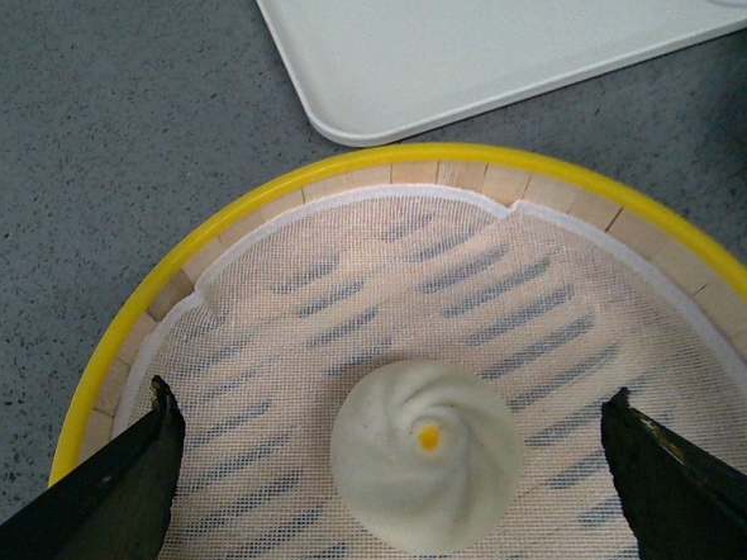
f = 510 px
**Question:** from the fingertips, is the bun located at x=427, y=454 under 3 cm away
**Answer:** no

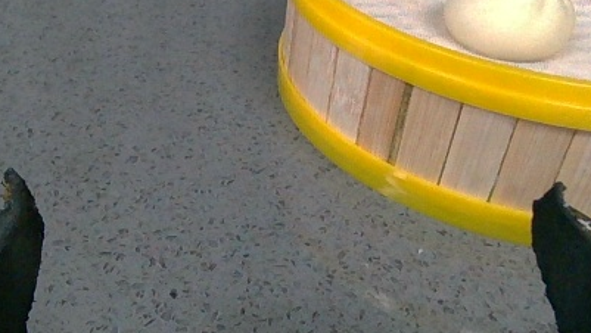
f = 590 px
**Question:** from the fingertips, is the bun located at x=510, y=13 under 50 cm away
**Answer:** yes

